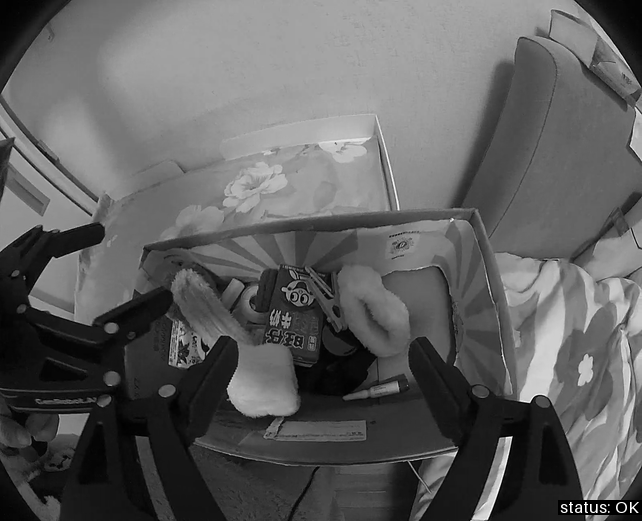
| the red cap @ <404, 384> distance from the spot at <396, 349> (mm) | 35 |
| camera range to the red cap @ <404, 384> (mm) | 195 |
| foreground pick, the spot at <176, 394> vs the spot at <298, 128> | spot at <176, 394> |
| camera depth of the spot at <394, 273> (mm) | 238 |
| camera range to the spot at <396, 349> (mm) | 200 |
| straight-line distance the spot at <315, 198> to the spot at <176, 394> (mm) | 273 |
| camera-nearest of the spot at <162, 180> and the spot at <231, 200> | spot at <231, 200> |
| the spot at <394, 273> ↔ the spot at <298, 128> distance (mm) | 251 |
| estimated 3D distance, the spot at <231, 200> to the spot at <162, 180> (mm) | 217 |
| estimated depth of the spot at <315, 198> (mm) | 301 |
